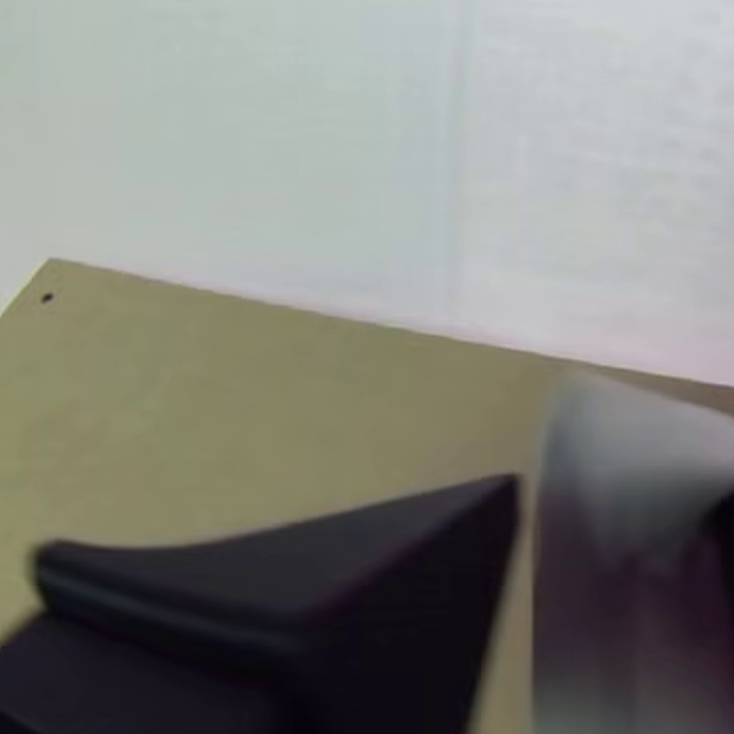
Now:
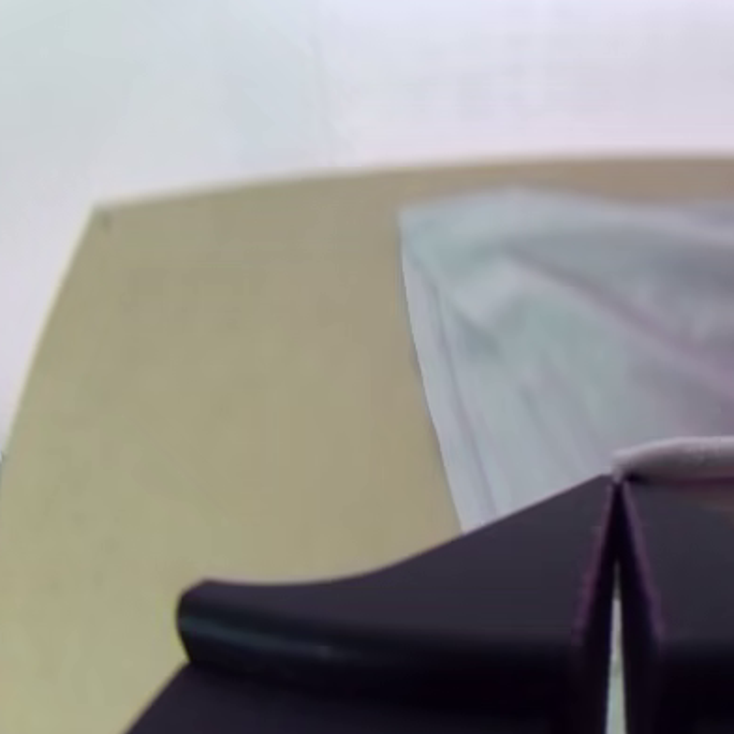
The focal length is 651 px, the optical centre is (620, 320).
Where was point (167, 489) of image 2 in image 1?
out of view
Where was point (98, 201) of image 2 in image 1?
[55, 252]
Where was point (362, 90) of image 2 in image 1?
[520, 198]
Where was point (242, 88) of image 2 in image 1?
[285, 133]
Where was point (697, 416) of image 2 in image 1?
out of view
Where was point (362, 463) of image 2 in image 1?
out of view
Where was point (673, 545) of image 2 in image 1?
on the gripper
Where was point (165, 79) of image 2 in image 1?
[155, 80]
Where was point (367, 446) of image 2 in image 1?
out of view
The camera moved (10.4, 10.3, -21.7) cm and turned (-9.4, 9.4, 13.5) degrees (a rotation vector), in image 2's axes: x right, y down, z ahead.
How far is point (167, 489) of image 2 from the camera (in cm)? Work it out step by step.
In image 1: out of view, so can't triangulate
Estimated depth ≈ 27.3 cm
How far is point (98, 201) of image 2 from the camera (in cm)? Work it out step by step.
In image 1: (55, 252)
Lens distortion: too large to triangulate
Estimated depth ≈ 40.0 cm
